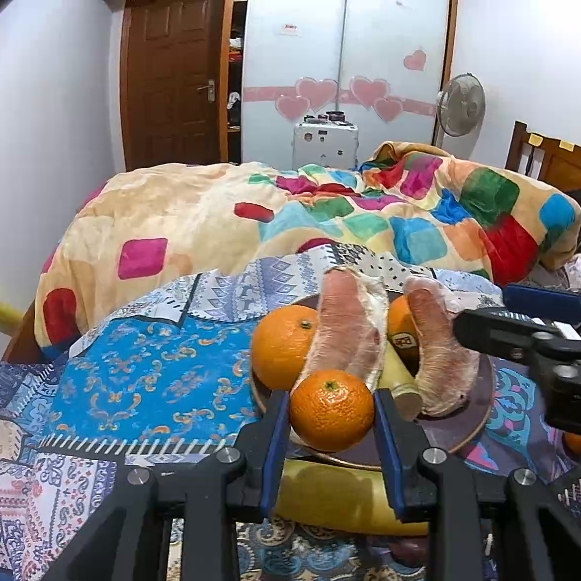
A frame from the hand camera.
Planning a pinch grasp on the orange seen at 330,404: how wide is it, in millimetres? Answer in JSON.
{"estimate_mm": 31}
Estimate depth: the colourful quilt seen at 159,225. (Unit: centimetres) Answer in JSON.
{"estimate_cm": 48.1}
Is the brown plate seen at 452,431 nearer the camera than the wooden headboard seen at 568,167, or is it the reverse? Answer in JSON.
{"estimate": "brown plate"}
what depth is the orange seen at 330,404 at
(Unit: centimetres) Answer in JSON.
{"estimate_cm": 10.4}
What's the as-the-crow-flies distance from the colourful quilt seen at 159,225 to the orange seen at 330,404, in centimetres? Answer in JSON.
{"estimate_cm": 53.6}
